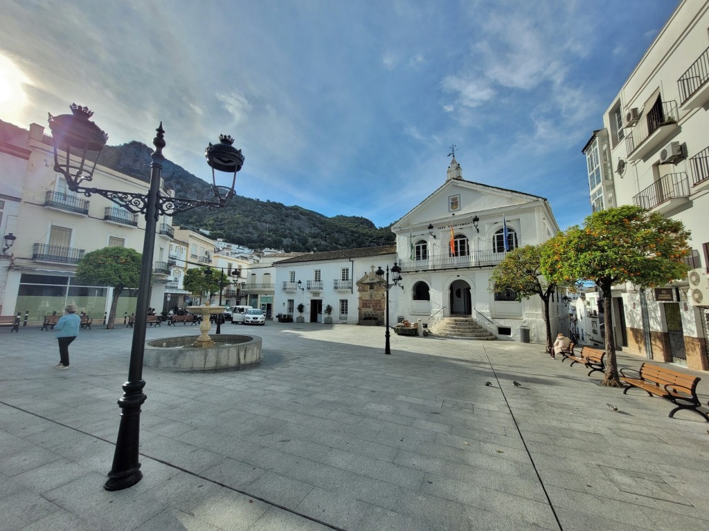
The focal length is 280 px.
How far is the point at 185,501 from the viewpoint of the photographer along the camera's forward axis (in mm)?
2480

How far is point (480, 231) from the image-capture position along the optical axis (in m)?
19.4

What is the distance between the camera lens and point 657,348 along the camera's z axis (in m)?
10.8

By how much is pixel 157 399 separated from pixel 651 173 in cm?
1726

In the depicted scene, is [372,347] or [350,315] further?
[350,315]

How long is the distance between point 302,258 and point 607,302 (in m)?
26.2

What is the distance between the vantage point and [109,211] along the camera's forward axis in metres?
20.3

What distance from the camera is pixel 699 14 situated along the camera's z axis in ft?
28.3

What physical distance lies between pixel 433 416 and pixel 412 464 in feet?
5.26

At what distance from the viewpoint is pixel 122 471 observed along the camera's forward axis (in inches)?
104

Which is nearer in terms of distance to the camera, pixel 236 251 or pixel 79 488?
pixel 79 488

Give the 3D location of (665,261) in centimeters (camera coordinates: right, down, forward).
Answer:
(690, -10, 623)

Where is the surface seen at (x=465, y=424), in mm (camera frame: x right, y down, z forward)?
(1718, 2467, 4344)

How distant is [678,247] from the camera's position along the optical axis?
6.72 m

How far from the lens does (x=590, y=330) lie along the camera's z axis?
21.0m

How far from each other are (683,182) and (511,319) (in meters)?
9.99

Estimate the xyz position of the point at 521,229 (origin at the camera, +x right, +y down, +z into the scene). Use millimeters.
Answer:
(10612, -2273, 17906)

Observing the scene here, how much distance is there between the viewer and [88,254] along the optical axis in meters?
16.0

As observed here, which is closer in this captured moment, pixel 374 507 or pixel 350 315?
pixel 374 507

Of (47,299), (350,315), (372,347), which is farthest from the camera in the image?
(350,315)

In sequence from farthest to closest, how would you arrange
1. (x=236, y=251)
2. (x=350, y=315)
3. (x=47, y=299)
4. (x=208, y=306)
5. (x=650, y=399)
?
(x=236, y=251), (x=350, y=315), (x=47, y=299), (x=208, y=306), (x=650, y=399)

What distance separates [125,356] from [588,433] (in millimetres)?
11277

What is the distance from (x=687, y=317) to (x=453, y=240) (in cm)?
1173
